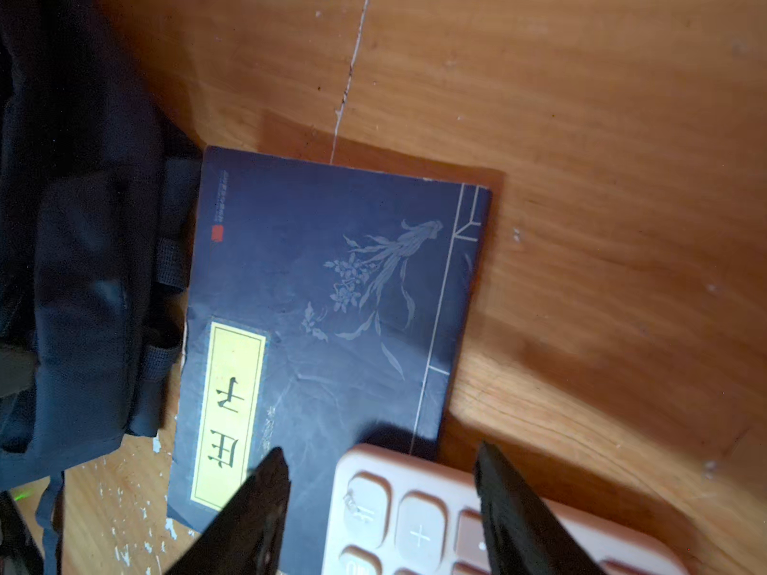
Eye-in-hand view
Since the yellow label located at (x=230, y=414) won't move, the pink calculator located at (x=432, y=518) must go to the left in the image to meet it.
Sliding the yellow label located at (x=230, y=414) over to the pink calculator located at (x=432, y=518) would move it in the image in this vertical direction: down.
